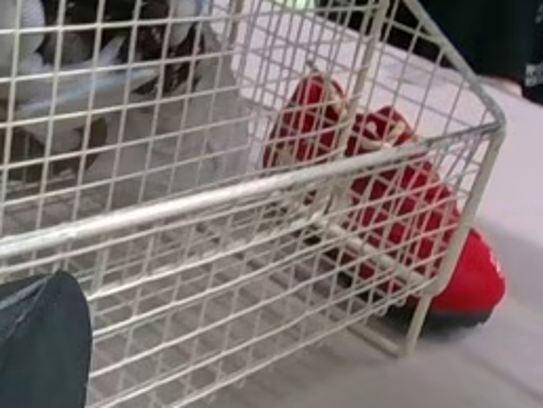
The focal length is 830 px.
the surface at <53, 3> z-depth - 0.261 metres
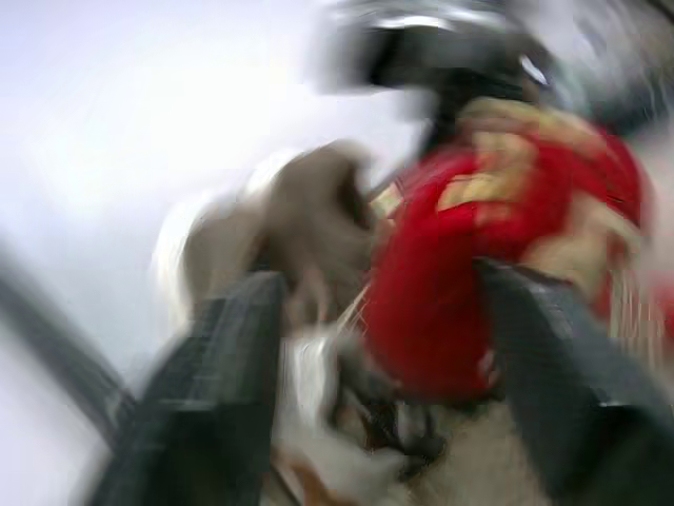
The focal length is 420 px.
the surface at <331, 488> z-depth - 0.180 metres
